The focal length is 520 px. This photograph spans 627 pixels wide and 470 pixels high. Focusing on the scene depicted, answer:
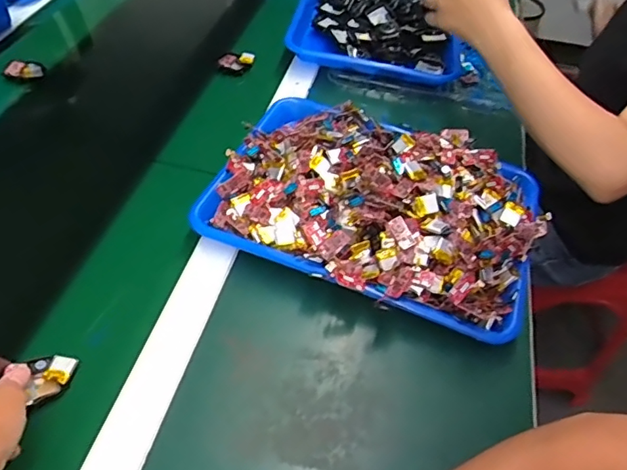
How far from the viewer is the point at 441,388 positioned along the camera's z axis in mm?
459

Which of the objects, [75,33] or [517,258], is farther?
[75,33]

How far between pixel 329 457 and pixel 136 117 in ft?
3.979

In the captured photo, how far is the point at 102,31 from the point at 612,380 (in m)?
1.502

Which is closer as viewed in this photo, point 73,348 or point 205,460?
point 205,460

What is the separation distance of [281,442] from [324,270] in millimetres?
151

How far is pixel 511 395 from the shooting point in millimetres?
457

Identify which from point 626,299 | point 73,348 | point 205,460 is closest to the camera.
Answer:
point 205,460

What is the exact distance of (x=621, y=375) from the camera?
1.210 m

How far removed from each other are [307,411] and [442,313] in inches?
5.79

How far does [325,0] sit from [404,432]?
2.150ft

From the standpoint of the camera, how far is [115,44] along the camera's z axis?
1319mm

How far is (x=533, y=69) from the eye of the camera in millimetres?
580

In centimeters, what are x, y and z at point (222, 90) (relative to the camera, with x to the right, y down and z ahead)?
(-12.8, -20.4, 73.7)

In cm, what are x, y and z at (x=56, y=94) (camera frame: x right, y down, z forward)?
(-63.5, -34.6, 129.8)

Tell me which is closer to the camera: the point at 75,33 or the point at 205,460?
the point at 205,460

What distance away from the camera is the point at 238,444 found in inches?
15.73

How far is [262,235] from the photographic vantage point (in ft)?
1.646

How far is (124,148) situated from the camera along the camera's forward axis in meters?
1.412

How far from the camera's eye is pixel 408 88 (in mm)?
727

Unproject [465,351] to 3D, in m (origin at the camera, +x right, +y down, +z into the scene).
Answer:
(0.143, 0.110, 0.485)

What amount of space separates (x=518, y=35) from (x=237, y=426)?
51.2 cm

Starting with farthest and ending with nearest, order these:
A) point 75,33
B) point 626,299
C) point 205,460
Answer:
point 626,299 → point 75,33 → point 205,460
